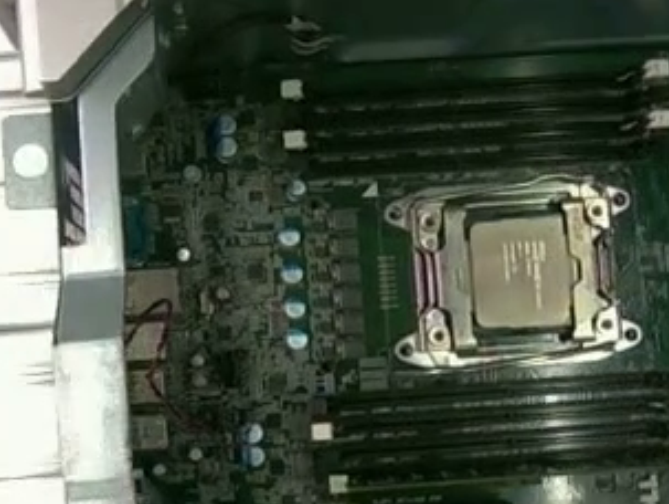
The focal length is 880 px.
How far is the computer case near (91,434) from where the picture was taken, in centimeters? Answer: 19.6cm
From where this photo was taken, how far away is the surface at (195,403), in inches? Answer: 13.6in
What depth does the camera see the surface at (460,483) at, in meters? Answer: 0.360m
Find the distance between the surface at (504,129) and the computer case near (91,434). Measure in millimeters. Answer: 239mm
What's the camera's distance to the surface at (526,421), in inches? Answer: 14.4in
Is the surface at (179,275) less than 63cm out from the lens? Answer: yes
